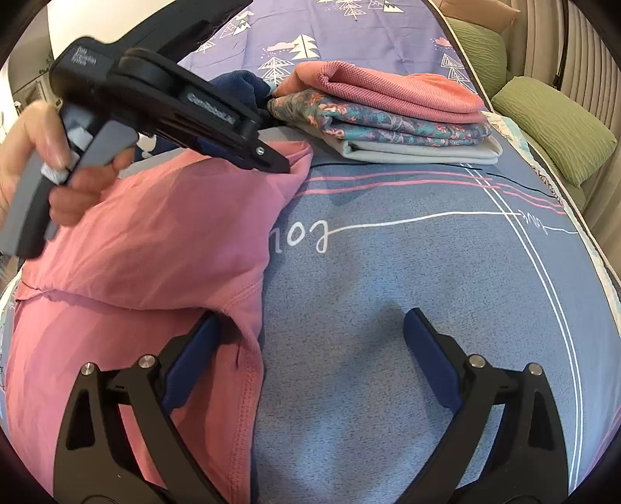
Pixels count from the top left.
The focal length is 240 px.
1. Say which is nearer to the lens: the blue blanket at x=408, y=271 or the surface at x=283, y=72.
The blue blanket at x=408, y=271.
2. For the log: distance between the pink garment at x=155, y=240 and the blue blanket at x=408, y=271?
Approximately 15.1 cm.
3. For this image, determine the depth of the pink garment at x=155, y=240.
Approximately 12.8 cm.
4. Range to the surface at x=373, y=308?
Approximately 10.8 cm.
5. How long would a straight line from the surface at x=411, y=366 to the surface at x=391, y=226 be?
Approximately 8.4 cm.
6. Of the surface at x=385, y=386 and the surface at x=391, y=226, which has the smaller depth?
The surface at x=385, y=386.
